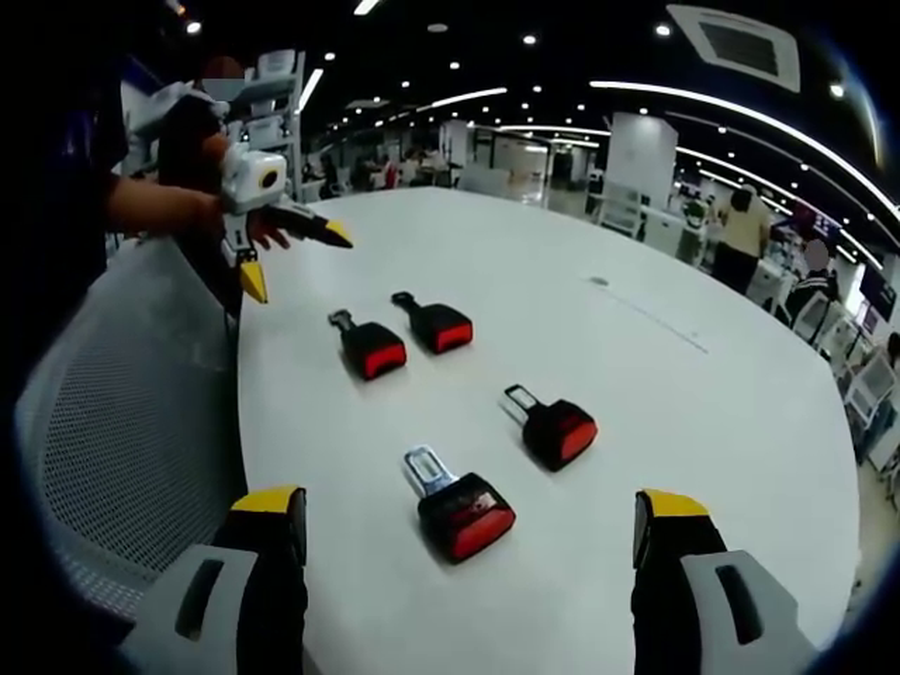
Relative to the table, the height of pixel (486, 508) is 3.1 cm.
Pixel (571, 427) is 3.4 cm above the table.
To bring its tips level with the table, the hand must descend 8.2 cm.
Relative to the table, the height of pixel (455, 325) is 3.2 cm.
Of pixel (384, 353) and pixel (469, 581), pixel (384, 353) is higher.
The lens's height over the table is 20.7 cm.
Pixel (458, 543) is 2.6 cm above the table.
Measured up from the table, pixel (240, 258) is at 12.4 cm.
